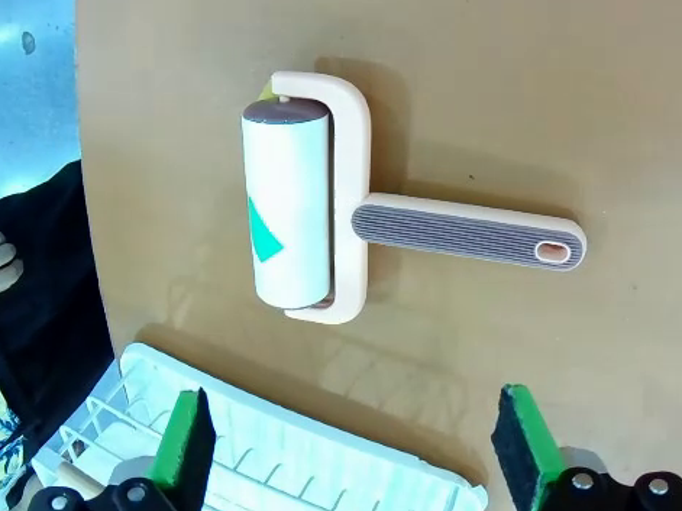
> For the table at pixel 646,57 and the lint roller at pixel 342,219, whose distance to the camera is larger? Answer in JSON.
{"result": "lint roller"}
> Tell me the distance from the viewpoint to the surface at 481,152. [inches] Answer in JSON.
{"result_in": 8.9}
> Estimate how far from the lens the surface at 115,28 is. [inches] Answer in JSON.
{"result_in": 10.8}
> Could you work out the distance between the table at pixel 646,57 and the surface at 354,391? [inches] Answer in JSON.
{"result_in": 10.7}
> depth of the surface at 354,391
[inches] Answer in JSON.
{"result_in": 13.8}
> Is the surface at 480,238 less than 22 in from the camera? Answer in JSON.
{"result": true}
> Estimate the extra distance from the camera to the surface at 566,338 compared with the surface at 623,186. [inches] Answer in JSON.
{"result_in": 2.1}
